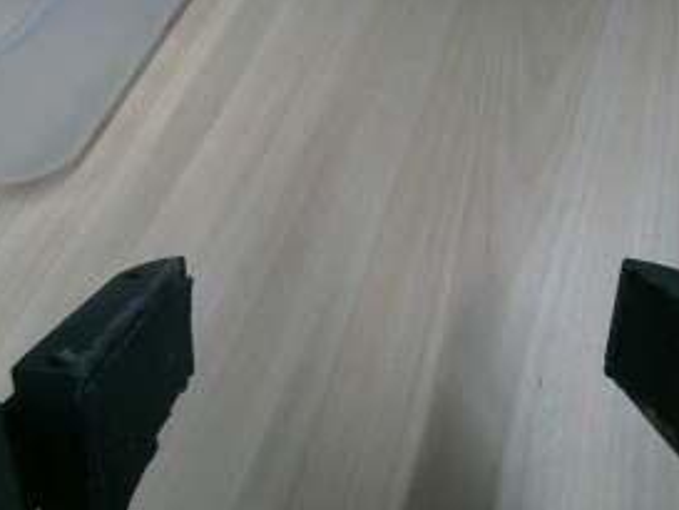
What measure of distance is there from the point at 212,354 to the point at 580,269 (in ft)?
0.343

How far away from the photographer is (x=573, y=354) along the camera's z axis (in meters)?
0.141

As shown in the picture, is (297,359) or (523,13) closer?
(297,359)

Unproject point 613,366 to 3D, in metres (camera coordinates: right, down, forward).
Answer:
(0.048, 0.019, 0.092)

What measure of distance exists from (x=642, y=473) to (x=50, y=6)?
17.7 cm

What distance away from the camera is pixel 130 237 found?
0.509 feet

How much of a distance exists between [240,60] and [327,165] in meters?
0.054

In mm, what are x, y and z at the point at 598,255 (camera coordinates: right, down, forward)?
(75, 0, 155)

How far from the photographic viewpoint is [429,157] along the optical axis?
17.0cm

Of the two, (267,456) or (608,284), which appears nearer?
(267,456)

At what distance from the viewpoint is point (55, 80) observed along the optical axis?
0.452 ft

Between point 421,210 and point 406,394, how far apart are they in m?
0.055

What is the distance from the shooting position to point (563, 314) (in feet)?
0.479

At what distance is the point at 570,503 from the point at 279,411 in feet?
0.237

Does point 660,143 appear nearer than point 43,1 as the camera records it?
No

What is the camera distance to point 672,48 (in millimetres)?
195

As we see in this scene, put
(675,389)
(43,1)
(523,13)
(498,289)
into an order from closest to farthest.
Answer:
(675,389), (43,1), (498,289), (523,13)

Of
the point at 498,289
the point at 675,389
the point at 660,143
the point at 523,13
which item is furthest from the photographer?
the point at 523,13

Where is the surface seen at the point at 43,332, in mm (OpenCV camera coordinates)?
(-77, 20, 142)

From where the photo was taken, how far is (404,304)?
14.7cm

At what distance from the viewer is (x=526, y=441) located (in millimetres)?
131

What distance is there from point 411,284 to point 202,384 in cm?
6.1

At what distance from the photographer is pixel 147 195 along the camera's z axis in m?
0.162
